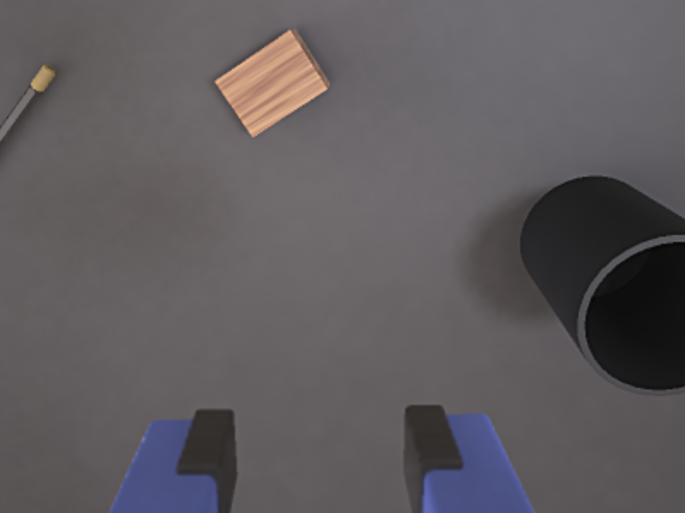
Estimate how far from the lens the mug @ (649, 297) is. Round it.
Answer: About 32 centimeters.
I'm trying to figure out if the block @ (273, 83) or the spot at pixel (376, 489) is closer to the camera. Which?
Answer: The block @ (273, 83).
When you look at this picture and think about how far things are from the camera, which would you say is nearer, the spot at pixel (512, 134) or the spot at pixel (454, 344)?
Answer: The spot at pixel (512, 134).
